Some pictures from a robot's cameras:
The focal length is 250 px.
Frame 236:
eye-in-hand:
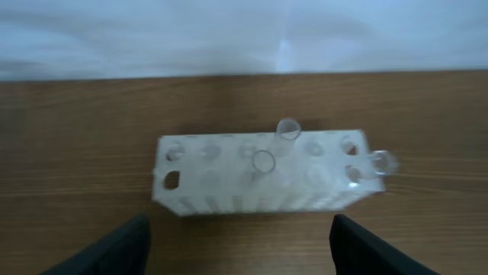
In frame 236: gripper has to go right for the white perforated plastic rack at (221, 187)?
no
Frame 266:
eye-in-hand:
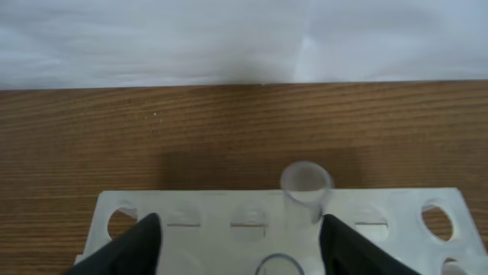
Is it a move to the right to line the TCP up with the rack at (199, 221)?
no
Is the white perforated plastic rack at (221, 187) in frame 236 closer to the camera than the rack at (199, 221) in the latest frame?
no
